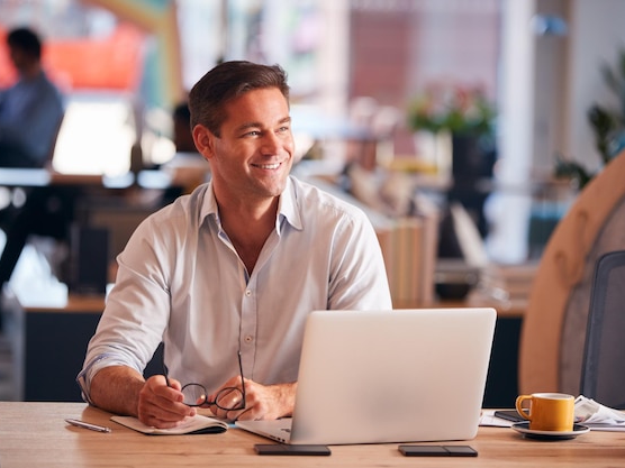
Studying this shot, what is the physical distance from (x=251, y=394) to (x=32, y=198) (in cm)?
752

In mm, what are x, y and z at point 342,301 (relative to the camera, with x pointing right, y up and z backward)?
(62, -141, -3685)

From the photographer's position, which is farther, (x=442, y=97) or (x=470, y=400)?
(x=442, y=97)

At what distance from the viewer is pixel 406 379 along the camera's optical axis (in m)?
2.84

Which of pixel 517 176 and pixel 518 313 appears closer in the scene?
pixel 518 313

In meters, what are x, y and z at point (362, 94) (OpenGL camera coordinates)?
(0.56, 1.55, -19.61)

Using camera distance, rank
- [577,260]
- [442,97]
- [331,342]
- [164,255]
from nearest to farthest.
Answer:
[331,342]
[164,255]
[577,260]
[442,97]

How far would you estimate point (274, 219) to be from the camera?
3789 millimetres

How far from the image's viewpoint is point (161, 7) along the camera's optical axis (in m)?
18.7

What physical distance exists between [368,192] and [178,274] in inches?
174

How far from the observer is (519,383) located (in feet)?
18.4

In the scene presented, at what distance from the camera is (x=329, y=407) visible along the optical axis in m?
2.82

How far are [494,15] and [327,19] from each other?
203cm

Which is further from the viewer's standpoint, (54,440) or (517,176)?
(517,176)

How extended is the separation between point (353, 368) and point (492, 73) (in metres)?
17.6

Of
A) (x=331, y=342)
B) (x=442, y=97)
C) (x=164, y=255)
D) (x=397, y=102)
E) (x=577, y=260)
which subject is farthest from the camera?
(x=397, y=102)

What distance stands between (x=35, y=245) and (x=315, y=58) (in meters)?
7.03

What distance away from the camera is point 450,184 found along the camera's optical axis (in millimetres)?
12961

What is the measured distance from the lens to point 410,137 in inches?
762

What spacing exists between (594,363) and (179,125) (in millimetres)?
5651

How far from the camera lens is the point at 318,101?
19.4 metres

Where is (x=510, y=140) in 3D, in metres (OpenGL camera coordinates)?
(2.08, 0.98, -18.42)

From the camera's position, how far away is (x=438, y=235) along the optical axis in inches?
295
